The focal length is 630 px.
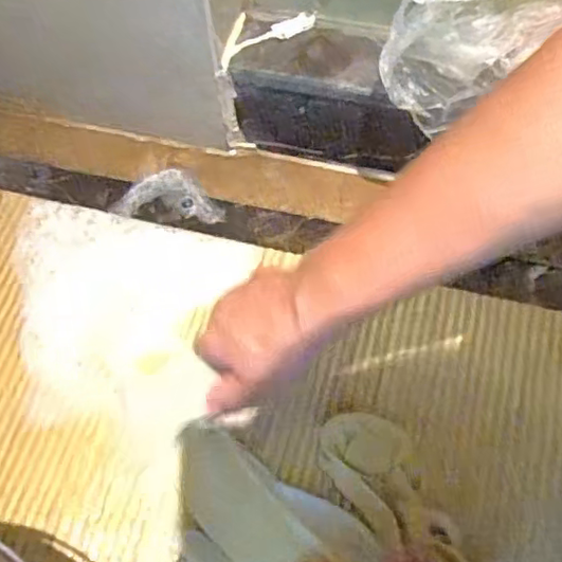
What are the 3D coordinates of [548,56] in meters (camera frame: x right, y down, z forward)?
(0.128, -0.107, 0.301)

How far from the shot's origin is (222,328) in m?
0.443

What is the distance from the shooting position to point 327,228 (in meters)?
0.593

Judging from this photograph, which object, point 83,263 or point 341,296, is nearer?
point 341,296

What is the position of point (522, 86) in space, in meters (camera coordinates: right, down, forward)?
(0.118, -0.095, 0.308)

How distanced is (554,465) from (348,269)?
0.829 ft

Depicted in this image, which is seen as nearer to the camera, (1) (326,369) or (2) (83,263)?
(1) (326,369)

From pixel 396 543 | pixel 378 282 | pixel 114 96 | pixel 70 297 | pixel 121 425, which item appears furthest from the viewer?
pixel 114 96

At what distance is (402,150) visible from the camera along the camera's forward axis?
58.3 centimetres

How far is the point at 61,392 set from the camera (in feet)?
1.662

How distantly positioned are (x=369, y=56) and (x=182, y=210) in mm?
220

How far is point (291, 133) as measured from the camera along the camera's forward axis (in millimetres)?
600

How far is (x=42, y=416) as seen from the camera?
50.0 cm

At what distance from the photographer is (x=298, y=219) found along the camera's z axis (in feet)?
1.970

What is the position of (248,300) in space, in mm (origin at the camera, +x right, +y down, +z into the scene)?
(-23, 13, 441)

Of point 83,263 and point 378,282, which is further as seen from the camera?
point 83,263

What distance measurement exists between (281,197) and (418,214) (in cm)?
28.3

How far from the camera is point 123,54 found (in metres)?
0.567

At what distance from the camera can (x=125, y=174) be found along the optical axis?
688mm

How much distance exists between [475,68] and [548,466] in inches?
11.95

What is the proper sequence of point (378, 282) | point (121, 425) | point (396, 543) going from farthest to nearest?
point (121, 425) > point (396, 543) > point (378, 282)

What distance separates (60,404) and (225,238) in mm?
198

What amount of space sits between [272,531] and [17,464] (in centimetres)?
20.2
